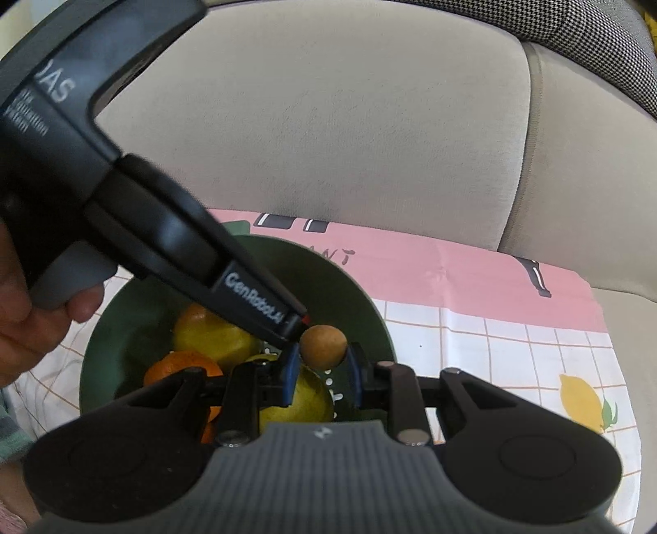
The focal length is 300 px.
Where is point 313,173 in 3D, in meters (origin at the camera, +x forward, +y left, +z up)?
(0.343, 0.012, 0.120)

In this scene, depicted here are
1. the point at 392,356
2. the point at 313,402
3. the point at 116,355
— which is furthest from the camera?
the point at 116,355

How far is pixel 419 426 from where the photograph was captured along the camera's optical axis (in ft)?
0.201

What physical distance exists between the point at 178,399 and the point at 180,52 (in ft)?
1.404

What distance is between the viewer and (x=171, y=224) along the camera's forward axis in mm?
65

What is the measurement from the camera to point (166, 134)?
34.5 cm

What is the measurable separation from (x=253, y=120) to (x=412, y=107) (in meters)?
0.181

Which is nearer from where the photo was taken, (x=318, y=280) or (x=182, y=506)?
(x=182, y=506)

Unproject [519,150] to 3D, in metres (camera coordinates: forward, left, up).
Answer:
(0.287, -0.230, 0.149)

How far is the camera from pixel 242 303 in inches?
3.51

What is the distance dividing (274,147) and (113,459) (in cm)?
34.7

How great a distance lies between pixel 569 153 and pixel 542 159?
4.6 centimetres

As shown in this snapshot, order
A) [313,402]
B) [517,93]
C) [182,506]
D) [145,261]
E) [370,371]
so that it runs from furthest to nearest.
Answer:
[517,93]
[313,402]
[370,371]
[145,261]
[182,506]

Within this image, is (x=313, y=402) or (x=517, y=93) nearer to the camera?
(x=313, y=402)

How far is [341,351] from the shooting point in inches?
5.50

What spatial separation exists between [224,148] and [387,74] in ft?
0.691

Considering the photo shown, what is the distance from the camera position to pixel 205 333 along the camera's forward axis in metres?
0.193

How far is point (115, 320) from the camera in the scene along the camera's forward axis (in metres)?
0.183

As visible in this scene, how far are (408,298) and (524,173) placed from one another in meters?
0.218

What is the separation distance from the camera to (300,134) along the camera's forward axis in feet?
1.062

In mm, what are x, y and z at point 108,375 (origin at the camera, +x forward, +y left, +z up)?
(170, 150, -68)

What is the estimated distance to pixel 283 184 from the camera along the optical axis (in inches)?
13.96
